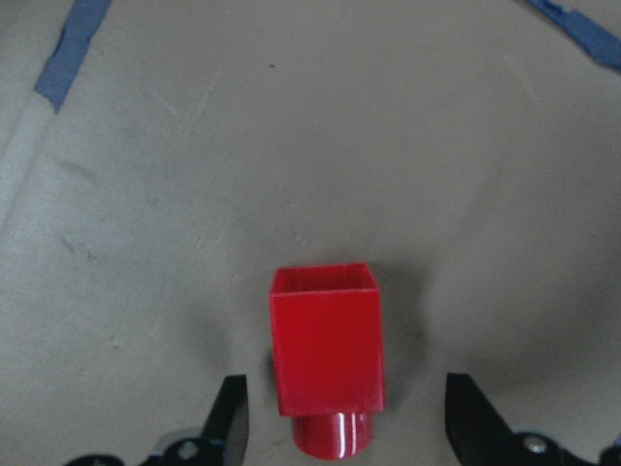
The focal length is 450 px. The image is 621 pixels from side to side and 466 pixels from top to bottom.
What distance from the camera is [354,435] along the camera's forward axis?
0.447ft

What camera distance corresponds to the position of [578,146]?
0.149 m

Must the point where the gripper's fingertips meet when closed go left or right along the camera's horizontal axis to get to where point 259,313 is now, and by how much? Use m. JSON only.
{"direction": "left", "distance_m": 0.030}

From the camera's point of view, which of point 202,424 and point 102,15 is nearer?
point 102,15

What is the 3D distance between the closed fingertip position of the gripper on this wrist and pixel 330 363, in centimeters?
3.9

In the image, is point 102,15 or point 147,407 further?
point 147,407

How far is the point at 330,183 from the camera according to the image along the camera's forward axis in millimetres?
150

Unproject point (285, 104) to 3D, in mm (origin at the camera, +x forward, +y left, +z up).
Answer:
(146, 9, 42)

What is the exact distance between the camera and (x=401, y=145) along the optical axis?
148mm

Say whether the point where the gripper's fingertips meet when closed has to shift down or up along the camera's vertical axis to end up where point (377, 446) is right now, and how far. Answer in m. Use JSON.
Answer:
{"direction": "down", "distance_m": 0.021}

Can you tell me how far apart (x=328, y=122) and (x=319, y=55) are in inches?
0.83

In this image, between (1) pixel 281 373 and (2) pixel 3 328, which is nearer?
(1) pixel 281 373

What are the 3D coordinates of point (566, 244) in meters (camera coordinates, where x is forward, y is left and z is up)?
(0.154, -0.086, -0.004)

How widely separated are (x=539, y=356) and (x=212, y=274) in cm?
11.9

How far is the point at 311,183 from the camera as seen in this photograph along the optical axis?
0.493 ft

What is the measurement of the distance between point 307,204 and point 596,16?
0.110 metres

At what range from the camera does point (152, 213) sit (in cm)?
15.2

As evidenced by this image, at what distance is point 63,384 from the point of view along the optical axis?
0.161 metres

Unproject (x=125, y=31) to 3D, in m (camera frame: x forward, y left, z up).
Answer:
(0.142, 0.059, 0.064)

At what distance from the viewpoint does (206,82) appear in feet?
0.475

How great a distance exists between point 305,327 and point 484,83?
96 mm

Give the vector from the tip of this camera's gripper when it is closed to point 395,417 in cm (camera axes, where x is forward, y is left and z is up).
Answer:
(0.4, -1.8, -1.0)

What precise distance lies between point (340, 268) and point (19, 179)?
111 millimetres

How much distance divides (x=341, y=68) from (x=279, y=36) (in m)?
0.022

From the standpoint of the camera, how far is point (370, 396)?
12.9 cm
